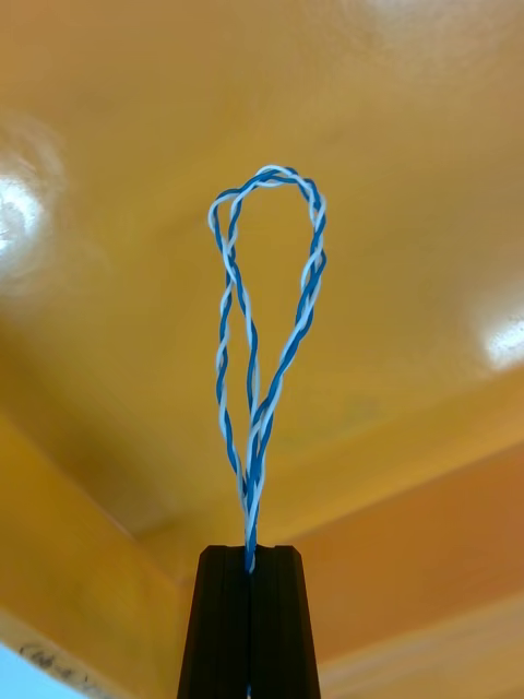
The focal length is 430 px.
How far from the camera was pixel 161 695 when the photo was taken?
0.21 meters

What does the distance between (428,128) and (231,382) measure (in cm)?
12.4

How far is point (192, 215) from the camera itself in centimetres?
15.8

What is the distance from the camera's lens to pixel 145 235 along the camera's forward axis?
160 millimetres

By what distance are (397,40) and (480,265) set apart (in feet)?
0.29

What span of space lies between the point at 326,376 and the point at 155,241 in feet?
0.31

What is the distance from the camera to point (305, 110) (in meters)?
0.14

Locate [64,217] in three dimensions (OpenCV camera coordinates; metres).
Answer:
(-0.068, -0.048, 0.156)

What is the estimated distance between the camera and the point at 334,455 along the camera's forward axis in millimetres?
218

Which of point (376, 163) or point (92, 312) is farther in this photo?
point (92, 312)

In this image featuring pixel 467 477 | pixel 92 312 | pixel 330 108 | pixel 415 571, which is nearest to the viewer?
pixel 330 108

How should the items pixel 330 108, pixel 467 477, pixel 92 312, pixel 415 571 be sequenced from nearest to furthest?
pixel 330 108
pixel 92 312
pixel 415 571
pixel 467 477

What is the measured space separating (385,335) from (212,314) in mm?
75

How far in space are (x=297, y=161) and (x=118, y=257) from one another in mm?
75

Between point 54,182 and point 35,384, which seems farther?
point 35,384

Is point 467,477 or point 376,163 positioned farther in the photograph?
point 467,477

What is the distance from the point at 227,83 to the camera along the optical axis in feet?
0.46

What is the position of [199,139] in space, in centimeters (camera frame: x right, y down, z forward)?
(-1.8, -7.2, 14.6)

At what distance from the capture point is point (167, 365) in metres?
0.19

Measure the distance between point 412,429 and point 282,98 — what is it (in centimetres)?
15.9

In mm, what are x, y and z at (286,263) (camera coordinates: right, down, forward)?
(13, -33, 169)

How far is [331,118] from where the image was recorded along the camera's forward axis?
0.478ft

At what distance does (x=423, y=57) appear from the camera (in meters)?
0.14
